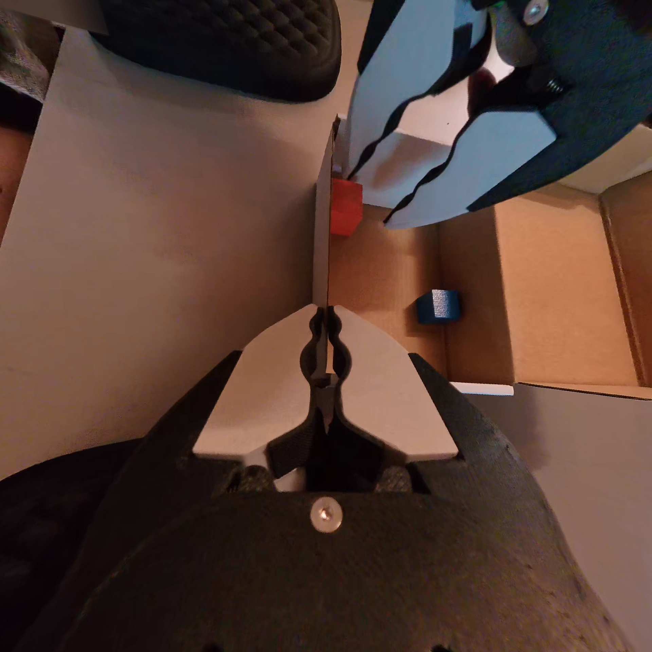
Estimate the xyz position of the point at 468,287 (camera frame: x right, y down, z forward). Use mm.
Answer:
(98, -27, 189)

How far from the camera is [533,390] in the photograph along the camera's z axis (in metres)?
0.219

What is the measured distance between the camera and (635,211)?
188mm

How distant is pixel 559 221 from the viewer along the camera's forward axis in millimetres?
189

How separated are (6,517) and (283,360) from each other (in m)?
0.140

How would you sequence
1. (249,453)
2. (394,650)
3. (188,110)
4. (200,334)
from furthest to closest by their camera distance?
(188,110)
(200,334)
(249,453)
(394,650)

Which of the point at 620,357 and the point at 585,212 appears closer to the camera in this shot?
the point at 620,357

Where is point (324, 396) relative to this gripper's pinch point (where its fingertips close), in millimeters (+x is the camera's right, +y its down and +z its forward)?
(-1, 54, 33)

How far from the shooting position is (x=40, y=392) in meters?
0.142

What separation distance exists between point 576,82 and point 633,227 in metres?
0.170

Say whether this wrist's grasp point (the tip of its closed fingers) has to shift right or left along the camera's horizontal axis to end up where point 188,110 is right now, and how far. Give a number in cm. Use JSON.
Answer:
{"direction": "left", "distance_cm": 9.8}

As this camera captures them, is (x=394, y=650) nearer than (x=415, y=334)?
Yes

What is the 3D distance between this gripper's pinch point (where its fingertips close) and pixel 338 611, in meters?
0.116

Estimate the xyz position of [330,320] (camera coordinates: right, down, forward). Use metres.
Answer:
(0.002, -0.003, 0.124)

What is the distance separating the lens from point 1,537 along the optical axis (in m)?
0.113

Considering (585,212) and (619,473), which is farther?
(619,473)

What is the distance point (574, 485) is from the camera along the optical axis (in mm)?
210

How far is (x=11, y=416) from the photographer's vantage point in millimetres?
137

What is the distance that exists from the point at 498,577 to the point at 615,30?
0.134 m

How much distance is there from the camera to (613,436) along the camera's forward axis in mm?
229

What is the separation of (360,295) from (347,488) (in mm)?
123

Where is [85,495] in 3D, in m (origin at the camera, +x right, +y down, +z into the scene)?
(-0.108, 0.076, 0.123)

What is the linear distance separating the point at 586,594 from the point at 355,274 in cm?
17.7

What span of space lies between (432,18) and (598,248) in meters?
0.192

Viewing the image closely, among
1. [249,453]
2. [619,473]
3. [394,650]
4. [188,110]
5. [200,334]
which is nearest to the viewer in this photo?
[394,650]

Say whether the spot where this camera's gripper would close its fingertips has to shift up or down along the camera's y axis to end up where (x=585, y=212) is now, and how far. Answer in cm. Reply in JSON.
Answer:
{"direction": "up", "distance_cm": 7.4}

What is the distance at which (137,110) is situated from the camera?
18.6 cm
